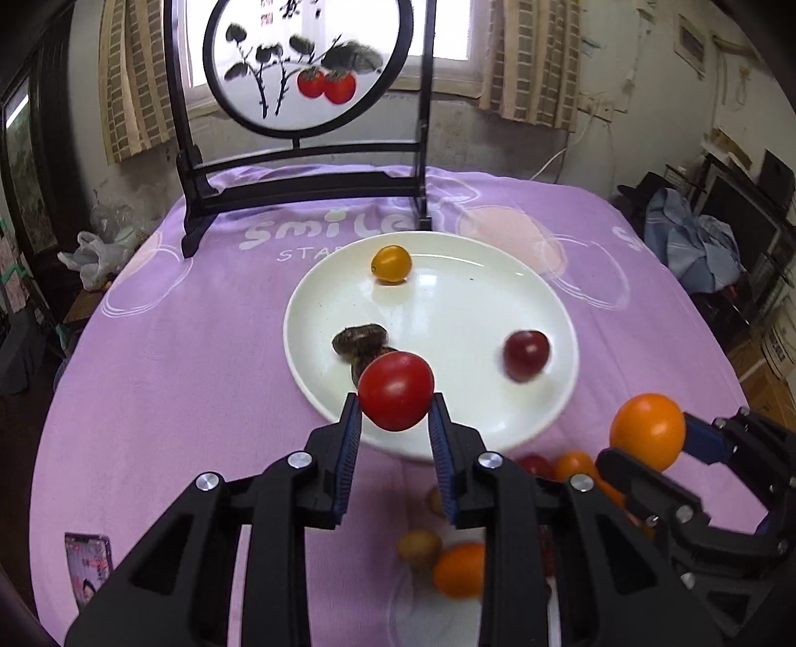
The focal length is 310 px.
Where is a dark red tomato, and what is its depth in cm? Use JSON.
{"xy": [526, 354], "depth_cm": 22.1}
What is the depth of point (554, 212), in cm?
43.8
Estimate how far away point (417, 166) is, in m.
0.376
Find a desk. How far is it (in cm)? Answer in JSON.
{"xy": [198, 349], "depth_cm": 25.3}
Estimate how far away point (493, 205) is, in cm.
43.5
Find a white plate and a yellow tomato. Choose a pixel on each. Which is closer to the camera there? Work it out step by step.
White plate: pixel (479, 406), depth ≈ 22.8 cm
Yellow tomato: pixel (391, 264), depth ≈ 29.9 cm
Compare the depths: 22.8 < 29.9
Closer to the camera: white plate
